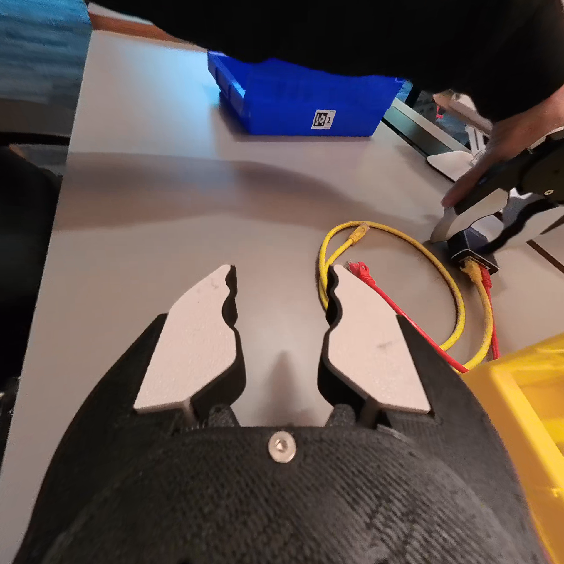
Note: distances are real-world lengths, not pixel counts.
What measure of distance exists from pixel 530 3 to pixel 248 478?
312 millimetres

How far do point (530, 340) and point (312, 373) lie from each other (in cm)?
24.0

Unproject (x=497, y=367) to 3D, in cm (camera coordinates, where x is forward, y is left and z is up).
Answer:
(15.1, -13.8, -5.4)

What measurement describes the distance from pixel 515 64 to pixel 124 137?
41.3 cm

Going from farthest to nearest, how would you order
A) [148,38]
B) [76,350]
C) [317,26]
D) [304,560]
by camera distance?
[148,38]
[317,26]
[76,350]
[304,560]

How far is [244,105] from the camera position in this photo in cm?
34.3

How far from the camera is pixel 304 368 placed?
183mm

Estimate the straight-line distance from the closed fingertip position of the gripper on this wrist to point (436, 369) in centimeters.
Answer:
9.4

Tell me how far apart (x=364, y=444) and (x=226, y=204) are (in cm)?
27.2

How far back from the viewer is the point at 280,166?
1.144 feet

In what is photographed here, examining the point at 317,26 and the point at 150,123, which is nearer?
the point at 317,26

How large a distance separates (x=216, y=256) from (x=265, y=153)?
221mm

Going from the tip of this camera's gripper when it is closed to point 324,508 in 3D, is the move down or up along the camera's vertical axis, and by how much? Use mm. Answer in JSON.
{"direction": "down", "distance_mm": 48}

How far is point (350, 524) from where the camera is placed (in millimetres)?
40

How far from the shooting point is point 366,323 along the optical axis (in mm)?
87

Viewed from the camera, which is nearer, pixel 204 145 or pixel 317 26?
pixel 317 26

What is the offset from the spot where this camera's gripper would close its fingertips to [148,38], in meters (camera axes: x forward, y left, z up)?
(0.428, 0.323, 0.580)

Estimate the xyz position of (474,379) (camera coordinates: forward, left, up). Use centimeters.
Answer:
(16.5, -13.4, -6.8)

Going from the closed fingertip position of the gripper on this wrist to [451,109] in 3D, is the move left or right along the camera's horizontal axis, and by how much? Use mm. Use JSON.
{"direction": "right", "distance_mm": 272}

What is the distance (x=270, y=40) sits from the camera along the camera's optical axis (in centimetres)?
19.9

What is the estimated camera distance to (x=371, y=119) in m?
0.45

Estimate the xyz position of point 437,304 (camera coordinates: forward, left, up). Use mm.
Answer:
(248, -163, -24)

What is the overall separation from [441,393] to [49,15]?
4.96 metres

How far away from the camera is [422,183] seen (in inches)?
16.04

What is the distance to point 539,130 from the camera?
20.9cm

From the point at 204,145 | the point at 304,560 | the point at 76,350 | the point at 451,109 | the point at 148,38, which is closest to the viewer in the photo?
the point at 304,560

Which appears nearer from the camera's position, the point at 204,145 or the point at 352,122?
the point at 204,145
